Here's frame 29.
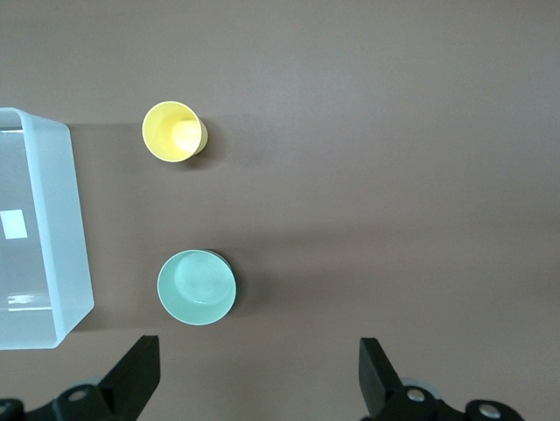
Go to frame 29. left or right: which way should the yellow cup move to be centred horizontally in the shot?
Right.
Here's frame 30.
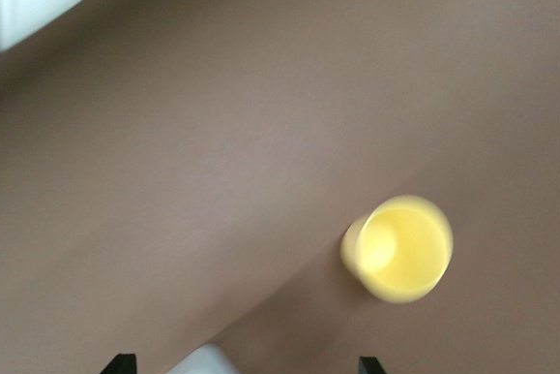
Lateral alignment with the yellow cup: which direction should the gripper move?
Right.
